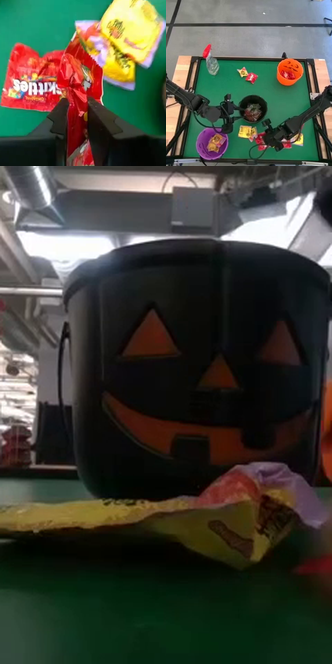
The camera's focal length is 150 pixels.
Question: how much to move the arm left or right and up or down so it lines up with the red candy packet seen at (79, 81)
[a] right by 1 millimeter / up by 21 millimeters [b] right by 1 millimeter / down by 21 millimeters
Answer: a

